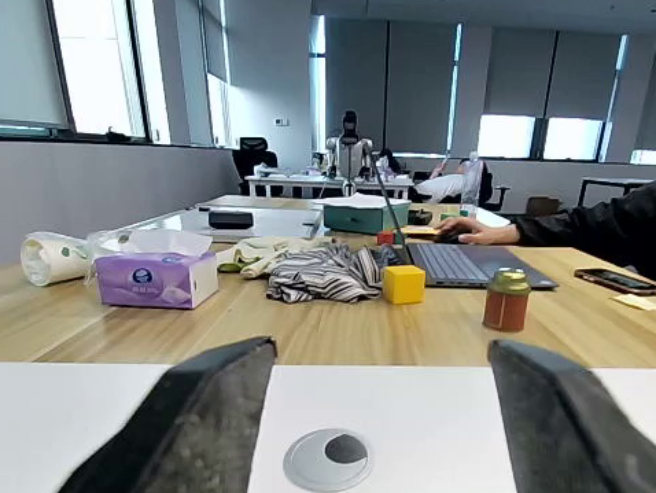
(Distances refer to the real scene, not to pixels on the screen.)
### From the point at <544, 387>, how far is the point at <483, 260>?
75.1 cm

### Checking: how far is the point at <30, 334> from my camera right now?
48.0 cm

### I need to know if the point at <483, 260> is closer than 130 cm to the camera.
yes

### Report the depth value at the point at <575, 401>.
5.8 cm

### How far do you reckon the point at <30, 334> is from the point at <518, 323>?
55.3 cm

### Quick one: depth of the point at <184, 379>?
6.9 cm

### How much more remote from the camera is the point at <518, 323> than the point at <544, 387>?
41.5 cm

